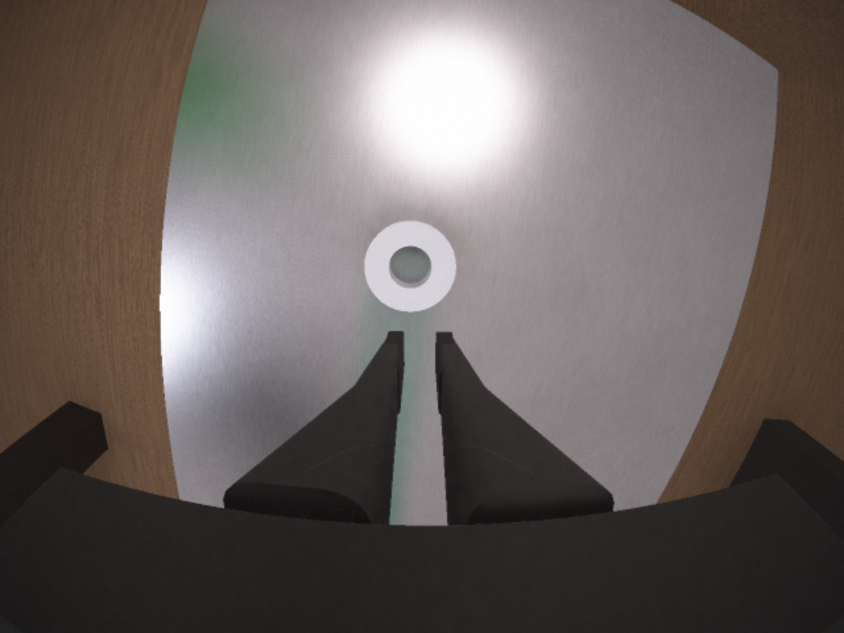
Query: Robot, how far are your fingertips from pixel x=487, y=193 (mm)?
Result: Approximately 189 mm
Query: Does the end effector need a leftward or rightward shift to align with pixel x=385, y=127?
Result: Left
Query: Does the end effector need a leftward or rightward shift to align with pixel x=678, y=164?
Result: Right
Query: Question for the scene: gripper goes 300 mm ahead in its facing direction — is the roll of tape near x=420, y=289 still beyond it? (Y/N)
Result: N
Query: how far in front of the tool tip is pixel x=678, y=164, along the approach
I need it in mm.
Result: Approximately 177 mm
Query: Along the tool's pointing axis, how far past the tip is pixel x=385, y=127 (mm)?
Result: Approximately 172 mm
